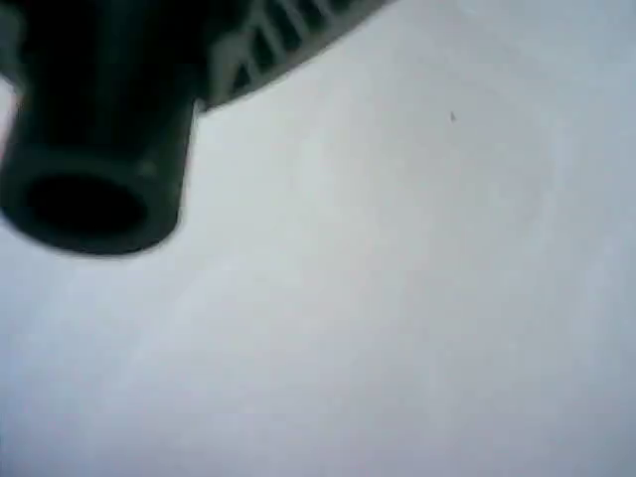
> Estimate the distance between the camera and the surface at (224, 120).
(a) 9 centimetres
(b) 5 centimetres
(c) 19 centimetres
(c) 19 centimetres
